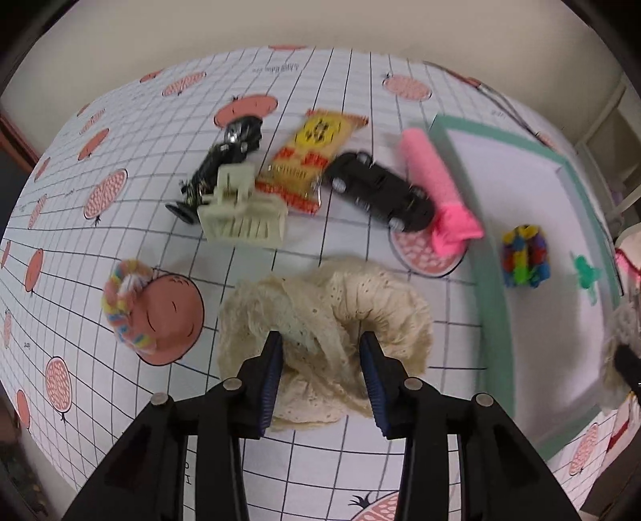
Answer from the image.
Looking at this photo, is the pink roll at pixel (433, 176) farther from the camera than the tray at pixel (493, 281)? yes
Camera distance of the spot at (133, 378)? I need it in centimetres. 13.2
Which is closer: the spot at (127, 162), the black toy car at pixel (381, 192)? black toy car at pixel (381, 192)
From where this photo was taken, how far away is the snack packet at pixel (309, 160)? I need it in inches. 5.9
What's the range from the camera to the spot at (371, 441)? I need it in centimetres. 12.1
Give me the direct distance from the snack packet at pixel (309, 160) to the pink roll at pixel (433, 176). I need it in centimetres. 8.6
